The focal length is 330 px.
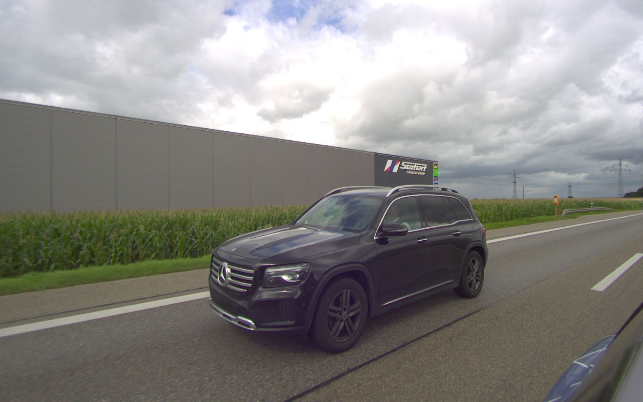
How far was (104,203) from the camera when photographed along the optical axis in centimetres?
4768

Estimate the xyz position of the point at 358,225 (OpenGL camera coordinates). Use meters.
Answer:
(0.71, -0.48, -5.74)

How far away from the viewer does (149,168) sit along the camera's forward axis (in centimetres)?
5169

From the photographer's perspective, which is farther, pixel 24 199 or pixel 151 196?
pixel 151 196

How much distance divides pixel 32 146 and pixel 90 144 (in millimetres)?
6232

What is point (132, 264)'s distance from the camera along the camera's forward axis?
11980 millimetres

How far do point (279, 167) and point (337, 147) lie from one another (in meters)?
17.4

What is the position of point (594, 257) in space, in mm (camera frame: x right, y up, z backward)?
(7119, -1481, -8521)

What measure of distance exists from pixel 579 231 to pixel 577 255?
786cm

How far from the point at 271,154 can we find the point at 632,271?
62104 mm

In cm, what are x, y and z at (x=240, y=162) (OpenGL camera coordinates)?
(-1430, 625, -6195)

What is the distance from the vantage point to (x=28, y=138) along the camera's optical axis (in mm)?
42424

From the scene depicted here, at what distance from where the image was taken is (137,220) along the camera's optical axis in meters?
12.7

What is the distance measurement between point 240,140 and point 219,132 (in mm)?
4241

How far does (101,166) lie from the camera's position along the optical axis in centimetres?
4754

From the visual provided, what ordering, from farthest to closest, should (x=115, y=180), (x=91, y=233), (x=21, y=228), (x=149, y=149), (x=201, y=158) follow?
(x=201, y=158) → (x=149, y=149) → (x=115, y=180) → (x=91, y=233) → (x=21, y=228)

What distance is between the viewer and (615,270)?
22.7 ft

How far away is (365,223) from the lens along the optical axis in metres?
5.69

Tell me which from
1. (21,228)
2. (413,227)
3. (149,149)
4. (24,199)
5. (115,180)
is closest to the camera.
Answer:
(413,227)

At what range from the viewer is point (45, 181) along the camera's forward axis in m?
43.5

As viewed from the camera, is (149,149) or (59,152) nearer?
(59,152)

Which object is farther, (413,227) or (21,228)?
(21,228)

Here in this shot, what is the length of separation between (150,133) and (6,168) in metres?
17.5
